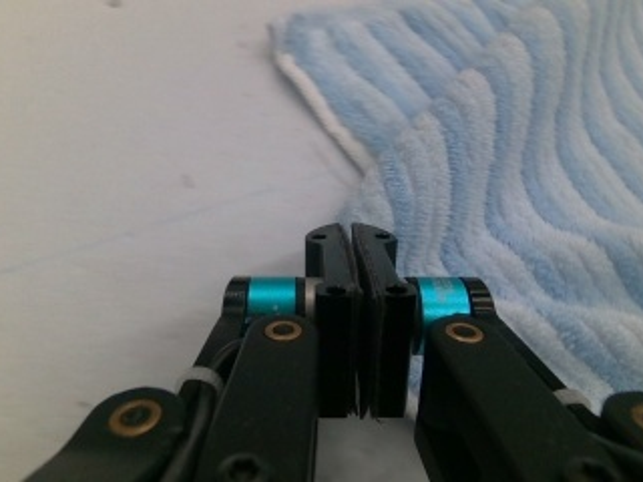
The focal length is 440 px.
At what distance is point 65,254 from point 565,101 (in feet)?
0.598

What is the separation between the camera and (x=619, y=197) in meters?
0.143

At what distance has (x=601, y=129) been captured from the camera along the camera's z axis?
0.169 m

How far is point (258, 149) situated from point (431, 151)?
5.5cm

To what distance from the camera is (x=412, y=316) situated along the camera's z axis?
77mm

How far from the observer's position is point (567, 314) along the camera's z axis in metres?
0.103

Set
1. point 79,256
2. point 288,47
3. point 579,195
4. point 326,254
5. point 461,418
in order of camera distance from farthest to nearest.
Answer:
point 288,47 > point 579,195 > point 79,256 > point 326,254 > point 461,418

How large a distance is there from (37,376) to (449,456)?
0.293 ft

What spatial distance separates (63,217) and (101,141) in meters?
0.030

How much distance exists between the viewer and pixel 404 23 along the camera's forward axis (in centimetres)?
17.8

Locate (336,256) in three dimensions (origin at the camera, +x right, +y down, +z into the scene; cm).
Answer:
(0.3, 0.3, 8.9)

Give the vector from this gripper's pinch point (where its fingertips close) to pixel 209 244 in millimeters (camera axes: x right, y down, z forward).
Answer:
(-36, -7, 7)

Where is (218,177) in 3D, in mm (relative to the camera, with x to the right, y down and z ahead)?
(-32, -20, 134)

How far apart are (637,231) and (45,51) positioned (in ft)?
0.678

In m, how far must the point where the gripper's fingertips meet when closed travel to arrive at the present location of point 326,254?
0.026

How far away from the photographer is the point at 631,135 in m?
0.169

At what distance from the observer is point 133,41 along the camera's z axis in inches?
6.51

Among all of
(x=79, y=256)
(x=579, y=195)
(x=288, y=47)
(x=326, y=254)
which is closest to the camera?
(x=326, y=254)

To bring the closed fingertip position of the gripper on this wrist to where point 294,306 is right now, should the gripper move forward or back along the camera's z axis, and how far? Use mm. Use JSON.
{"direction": "back", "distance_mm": 33}

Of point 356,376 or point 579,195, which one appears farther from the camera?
point 579,195

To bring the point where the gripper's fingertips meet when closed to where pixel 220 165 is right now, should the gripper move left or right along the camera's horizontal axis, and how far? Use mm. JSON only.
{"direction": "left", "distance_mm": 37}

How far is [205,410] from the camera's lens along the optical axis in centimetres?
6.1

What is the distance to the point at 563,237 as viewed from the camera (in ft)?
0.408

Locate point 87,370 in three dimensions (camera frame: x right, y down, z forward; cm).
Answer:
(-5.4, 3.0, 9.9)

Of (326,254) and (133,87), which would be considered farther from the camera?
(133,87)

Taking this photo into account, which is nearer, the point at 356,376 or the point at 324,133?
the point at 356,376

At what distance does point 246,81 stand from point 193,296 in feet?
0.289
